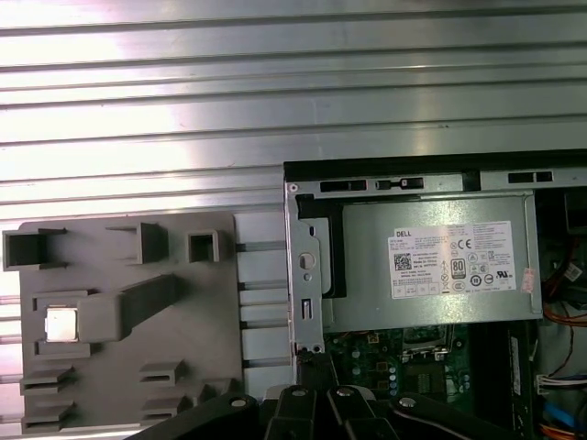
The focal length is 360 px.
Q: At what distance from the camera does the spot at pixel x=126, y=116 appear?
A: It's roughly 37.8 centimetres from the lens.
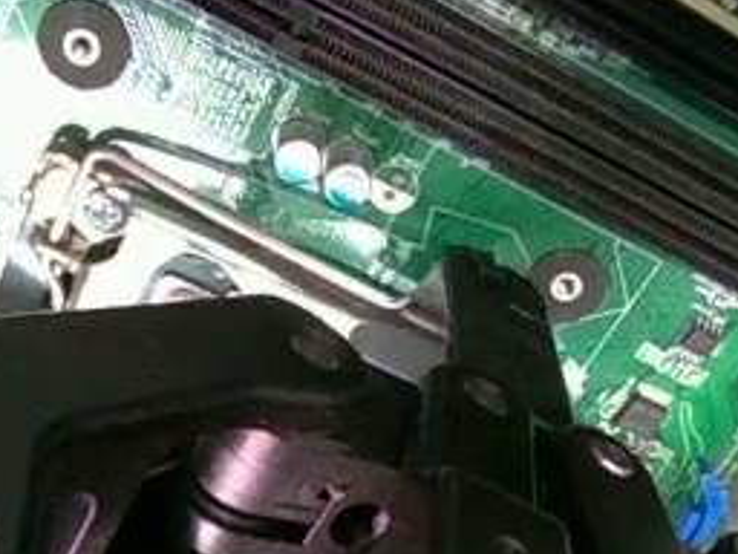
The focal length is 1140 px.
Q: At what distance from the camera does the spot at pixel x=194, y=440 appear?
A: It's roughly 10.2 centimetres from the lens.
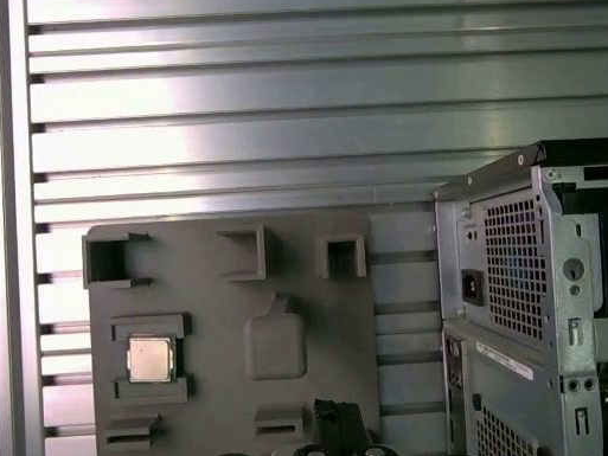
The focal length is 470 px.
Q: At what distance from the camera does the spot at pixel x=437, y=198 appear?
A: It's roughly 36.0 centimetres from the lens.
